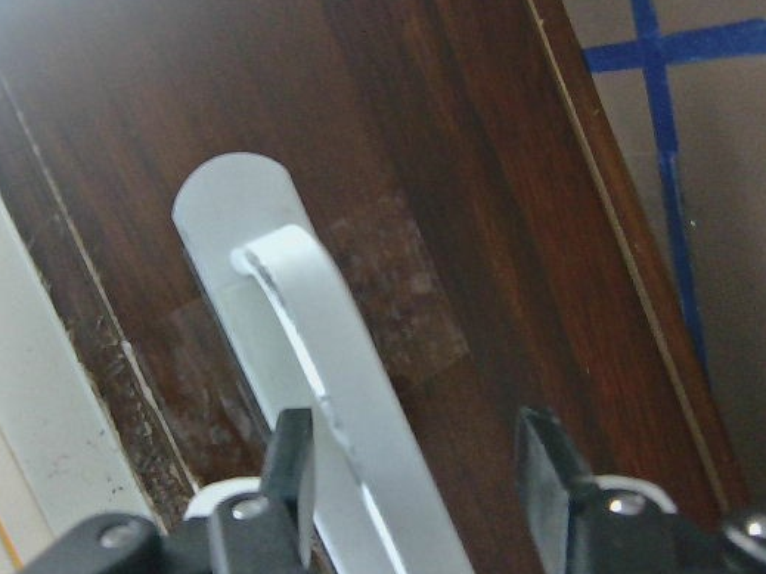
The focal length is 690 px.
* **EE vertical move in image to aim at the white handle:** up
* **forward reach from fingertips to the white handle (centimetres):** 1.6
* **side shift to align with the white handle (centimetres):** 3.4 to the left
